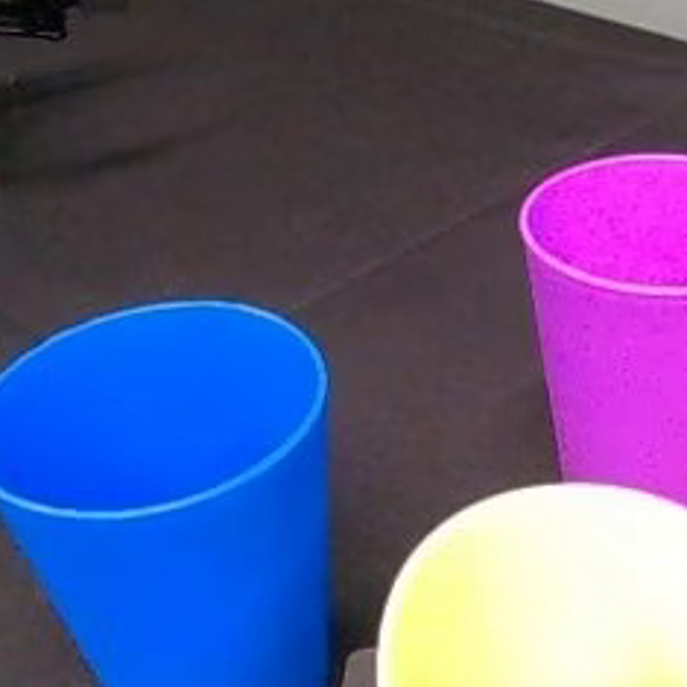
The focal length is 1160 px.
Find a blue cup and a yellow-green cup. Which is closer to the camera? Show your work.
Blue cup: pixel (150, 448), depth ≈ 24.5 cm
Yellow-green cup: pixel (559, 673), depth ≈ 18.2 cm
Comparison: 18.2 < 24.5
Closer: yellow-green cup
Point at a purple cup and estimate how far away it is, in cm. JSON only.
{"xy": [662, 258], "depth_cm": 30.1}
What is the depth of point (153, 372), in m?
0.237
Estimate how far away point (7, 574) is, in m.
0.286
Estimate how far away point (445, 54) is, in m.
0.568
